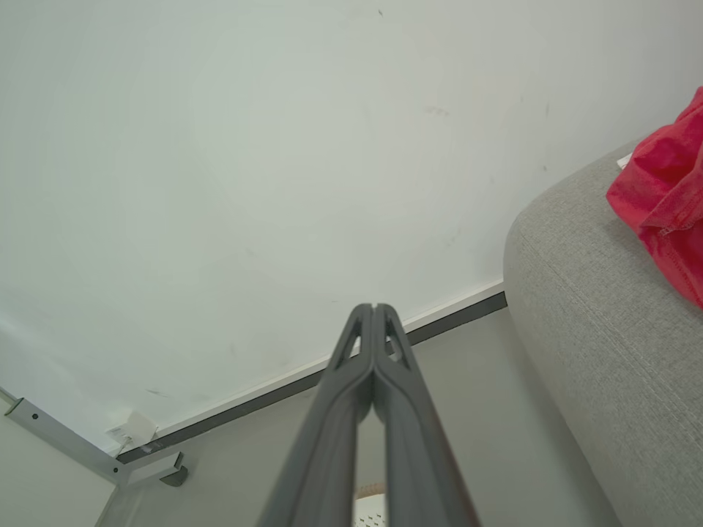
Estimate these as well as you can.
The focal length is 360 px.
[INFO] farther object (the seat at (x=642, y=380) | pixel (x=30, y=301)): Pixel (x=30, y=301)
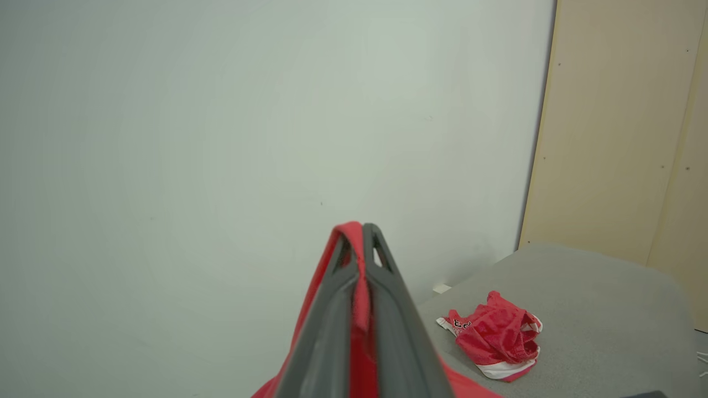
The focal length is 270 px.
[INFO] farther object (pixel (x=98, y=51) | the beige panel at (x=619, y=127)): The beige panel at (x=619, y=127)
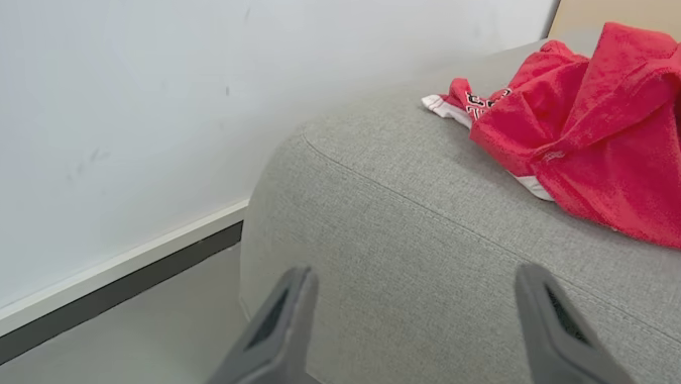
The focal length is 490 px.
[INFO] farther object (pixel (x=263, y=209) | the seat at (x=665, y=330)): Pixel (x=263, y=209)
